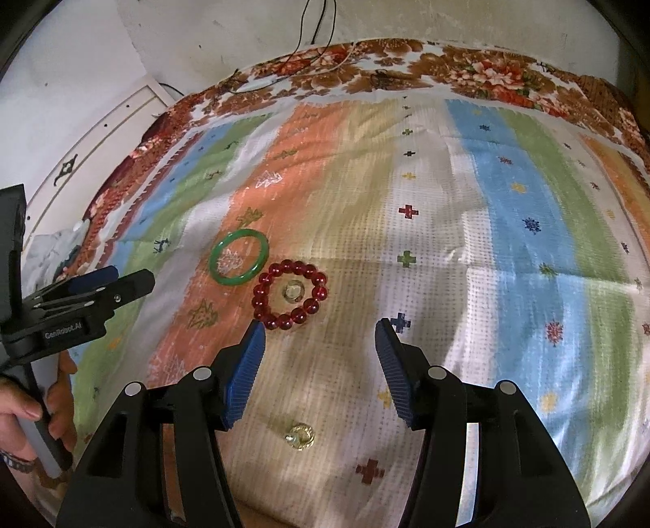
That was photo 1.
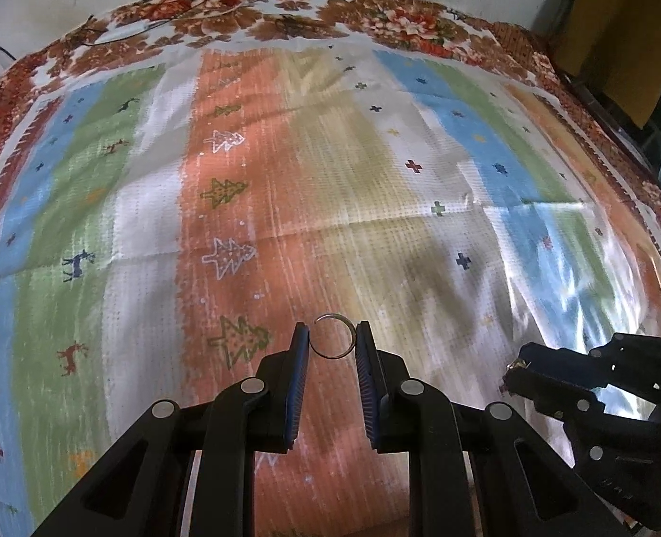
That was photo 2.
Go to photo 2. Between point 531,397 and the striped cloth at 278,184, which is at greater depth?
the striped cloth at 278,184

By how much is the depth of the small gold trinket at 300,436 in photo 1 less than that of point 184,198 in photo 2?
8.1 cm

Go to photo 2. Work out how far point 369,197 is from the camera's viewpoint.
25.7 cm

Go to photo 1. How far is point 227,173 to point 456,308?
39.1 cm

